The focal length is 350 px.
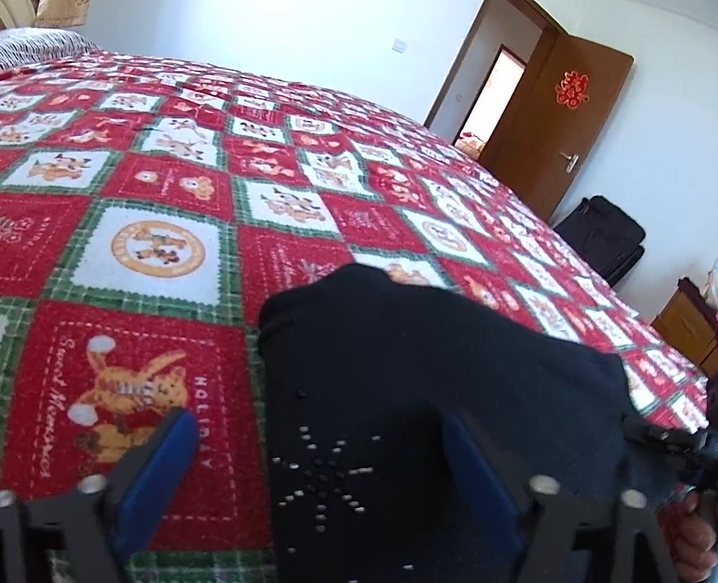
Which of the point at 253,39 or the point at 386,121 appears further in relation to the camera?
the point at 253,39

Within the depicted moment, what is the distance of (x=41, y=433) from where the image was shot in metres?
0.070

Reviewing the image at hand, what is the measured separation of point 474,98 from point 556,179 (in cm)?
230.8

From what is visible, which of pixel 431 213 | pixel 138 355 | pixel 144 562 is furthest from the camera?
pixel 431 213

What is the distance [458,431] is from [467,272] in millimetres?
231

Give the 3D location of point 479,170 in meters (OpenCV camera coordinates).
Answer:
(0.369, -0.366, 0.980)

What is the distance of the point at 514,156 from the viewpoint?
2.567m

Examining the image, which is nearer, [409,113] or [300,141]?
[300,141]

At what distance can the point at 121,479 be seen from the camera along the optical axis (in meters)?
0.057

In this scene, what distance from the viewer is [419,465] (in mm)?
103

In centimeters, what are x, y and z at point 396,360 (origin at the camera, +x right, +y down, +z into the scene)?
(1.4, 2.5, 12.9)

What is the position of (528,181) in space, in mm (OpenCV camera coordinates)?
(1339, -866, 2446)

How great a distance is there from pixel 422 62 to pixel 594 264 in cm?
173.8

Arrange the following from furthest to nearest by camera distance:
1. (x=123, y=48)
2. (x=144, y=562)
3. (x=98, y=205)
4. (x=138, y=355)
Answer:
1. (x=123, y=48)
2. (x=98, y=205)
3. (x=138, y=355)
4. (x=144, y=562)

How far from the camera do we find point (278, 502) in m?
0.089

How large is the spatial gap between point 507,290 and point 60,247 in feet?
1.150

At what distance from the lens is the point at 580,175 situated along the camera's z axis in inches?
83.94

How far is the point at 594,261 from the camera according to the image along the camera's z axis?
72.55 inches

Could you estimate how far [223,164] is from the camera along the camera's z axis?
0.976ft

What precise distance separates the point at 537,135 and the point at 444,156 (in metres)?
2.069

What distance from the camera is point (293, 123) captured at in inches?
20.76

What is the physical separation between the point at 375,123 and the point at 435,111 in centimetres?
182.8

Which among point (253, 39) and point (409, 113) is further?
point (409, 113)
